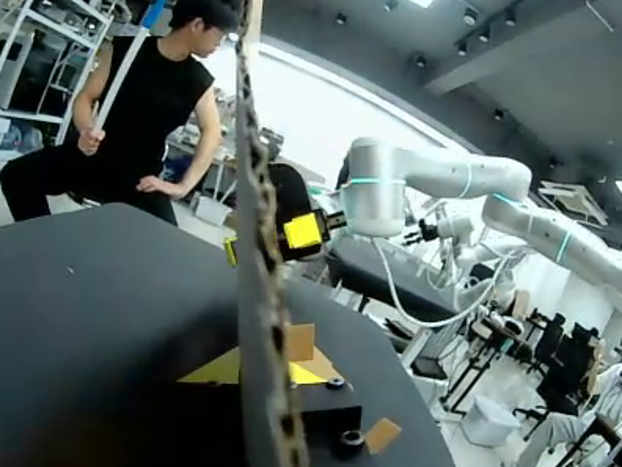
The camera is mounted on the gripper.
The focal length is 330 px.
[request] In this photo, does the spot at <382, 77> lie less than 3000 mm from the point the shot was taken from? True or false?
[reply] false
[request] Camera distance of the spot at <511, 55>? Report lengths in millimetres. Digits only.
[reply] 2454
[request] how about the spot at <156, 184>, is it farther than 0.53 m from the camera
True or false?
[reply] true
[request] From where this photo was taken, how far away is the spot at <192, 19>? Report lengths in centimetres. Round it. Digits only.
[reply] 87
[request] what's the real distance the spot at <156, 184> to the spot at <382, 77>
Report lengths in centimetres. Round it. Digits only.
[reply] 424
